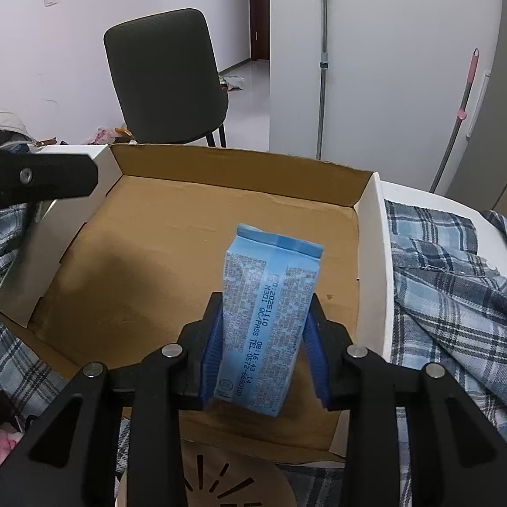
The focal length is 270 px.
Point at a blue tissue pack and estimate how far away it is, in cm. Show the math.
Location: (270, 271)
Edge pixels: (223, 311), (303, 332)
Apparent size = √((303 - 223)² + (332 - 311)²) = 83 px
Real size ≈ 3.3 cm
Distance = focal length × real size / apparent size = 270 × 3.3 / 83 = 10.7 cm
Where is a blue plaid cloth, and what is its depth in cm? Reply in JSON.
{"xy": [445, 318], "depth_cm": 13.6}
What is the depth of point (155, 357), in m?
0.072
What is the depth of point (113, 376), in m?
0.067
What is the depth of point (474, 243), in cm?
19.5
